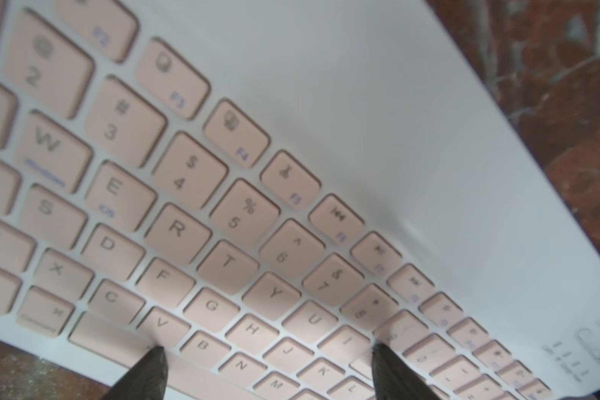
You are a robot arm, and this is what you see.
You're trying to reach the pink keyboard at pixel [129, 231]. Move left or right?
The pink keyboard? left.
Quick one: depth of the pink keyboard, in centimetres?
7.1 cm, roughly.
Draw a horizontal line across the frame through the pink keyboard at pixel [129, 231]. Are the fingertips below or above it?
In the frame, the fingertips are below the pink keyboard at pixel [129, 231].
